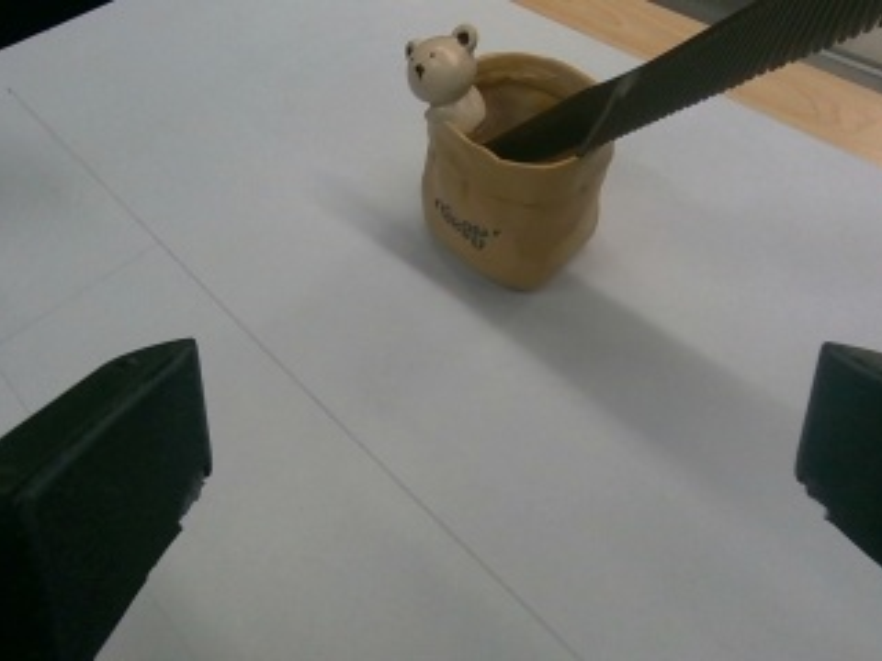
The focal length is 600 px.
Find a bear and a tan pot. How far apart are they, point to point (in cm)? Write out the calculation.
Bear: pixel (439, 56), depth ≈ 22.3 cm
Tan pot: pixel (508, 213), depth ≈ 24.2 cm
Offset across the image ≈ 6.2 cm
Depth offset = 24.2 - 22.3 = 1.9 cm
Total distance = √(offset across the image² + depth offset²) = √(6.2² + 1.9²) = 6.5 cm
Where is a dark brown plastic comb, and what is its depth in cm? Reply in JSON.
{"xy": [773, 34], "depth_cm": 15.3}
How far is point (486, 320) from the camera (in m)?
0.28
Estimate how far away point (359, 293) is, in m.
0.29
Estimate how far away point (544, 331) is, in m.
0.27
